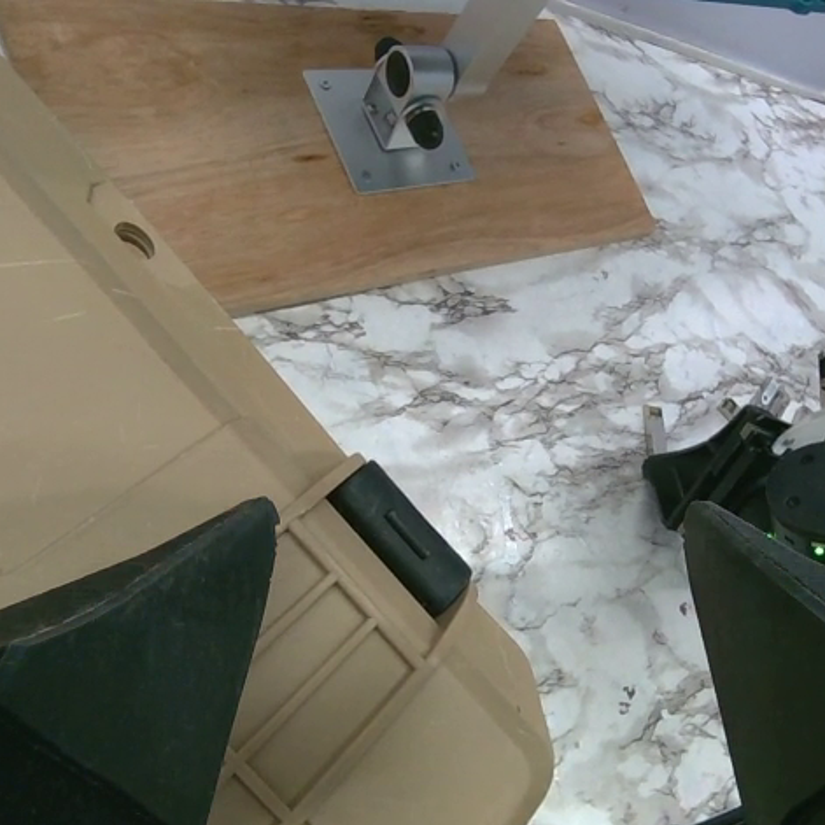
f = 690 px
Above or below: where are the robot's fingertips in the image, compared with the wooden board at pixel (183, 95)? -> The robot's fingertips appear below the wooden board at pixel (183, 95) in the image.
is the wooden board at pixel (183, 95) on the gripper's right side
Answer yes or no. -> no
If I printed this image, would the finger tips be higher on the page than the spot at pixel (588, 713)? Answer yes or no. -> Yes.
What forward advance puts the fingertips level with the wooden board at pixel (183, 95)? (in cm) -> 36 centimeters from the fingertips.
